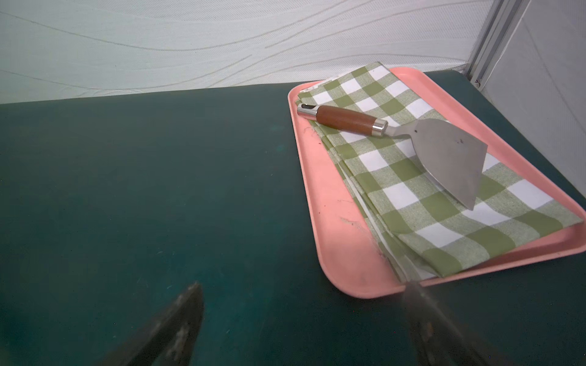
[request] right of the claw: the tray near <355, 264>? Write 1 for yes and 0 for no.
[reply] 1
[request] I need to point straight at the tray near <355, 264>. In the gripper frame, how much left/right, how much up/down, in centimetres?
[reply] 5 cm right, 5 cm down
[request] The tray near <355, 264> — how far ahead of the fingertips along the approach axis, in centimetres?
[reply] 6 cm
